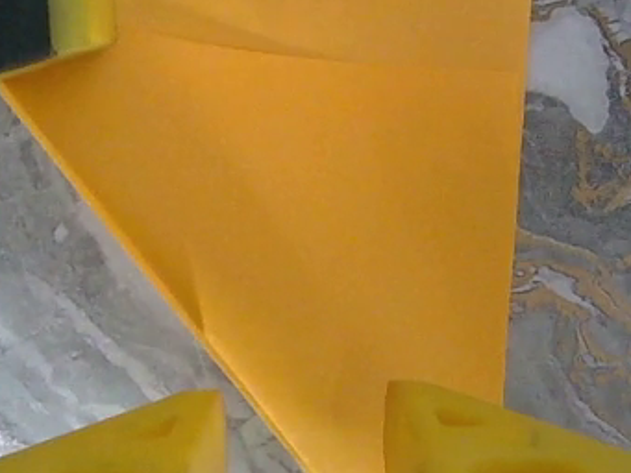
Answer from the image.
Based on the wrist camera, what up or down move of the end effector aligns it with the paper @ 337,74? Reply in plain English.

You need 0.031 m up.

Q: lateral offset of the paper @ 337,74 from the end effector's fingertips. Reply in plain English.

0.005 m right, approximately.

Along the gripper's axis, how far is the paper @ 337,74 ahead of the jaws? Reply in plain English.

0.047 m forward.

